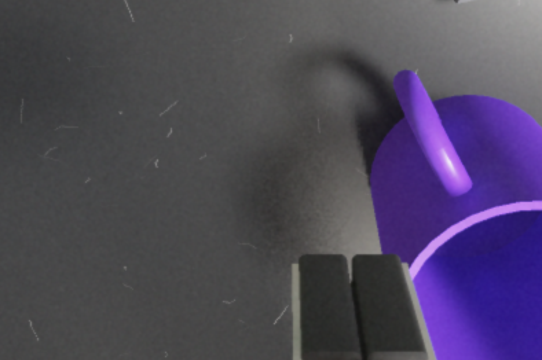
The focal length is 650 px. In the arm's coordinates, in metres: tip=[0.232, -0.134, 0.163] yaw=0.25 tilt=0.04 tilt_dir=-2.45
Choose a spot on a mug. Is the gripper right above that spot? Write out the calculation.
Mug: at (506, 261)
Where the gripper would land: (326, 43)
Gap right in the image ≈ 0.088 m
Gap up in the image ≈ -0.106 m
Image right, in the arm's axes = (cos(yaw), sin(yaw)) = (cos(0.25), sin(0.25)) = (0.969, 0.247)
Image up, in the arm's axes = (-sin(yaw), cos(yaw)) = (-0.247, 0.969)
Move = gap right · image right + gap up · image up = 0.088 · (0.969, 0.247) + (-0.106) · (-0.247, 0.969) = (0.111, -0.081) m
Goal = tip + move = (0.232, -0.134) + (0.111, -0.081) = (0.343, -0.215) m
Distance to move = √(0.111² + (-0.081)²) = 0.137 m
Lined up (within 0.02 m)? 0.137 ≥ 0.02, so no
